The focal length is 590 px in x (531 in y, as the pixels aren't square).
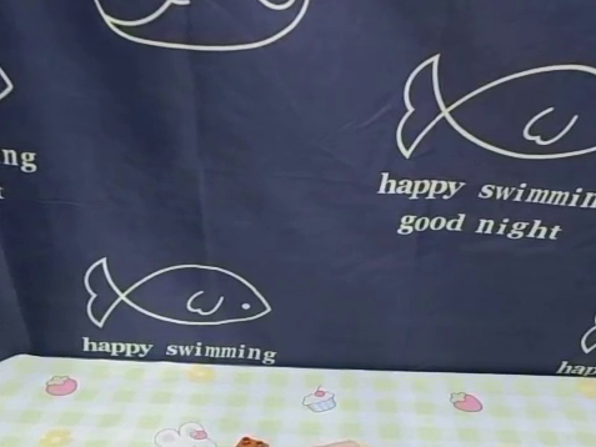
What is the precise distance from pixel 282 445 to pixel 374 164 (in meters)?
0.360

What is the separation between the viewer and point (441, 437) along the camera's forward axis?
2.122 ft

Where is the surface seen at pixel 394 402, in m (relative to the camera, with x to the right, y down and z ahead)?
(0.121, 0.248, 0.706)

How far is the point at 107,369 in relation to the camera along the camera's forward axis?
78.2 cm

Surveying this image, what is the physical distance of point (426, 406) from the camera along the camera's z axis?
69.9 centimetres

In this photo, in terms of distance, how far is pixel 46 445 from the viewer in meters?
0.641

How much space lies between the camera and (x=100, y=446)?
2.089 ft

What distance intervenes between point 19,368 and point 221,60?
516mm

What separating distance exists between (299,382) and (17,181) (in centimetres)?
42.9

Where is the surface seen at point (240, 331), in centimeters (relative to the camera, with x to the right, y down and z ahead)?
(-7.5, 15.8, 76.6)

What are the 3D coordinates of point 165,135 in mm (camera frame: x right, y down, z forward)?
(-138, -101, 643)

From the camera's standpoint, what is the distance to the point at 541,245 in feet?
2.131

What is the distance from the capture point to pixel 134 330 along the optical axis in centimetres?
78.0

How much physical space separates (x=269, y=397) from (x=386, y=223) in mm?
286

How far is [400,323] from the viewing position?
724 millimetres

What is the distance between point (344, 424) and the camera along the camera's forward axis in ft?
2.204
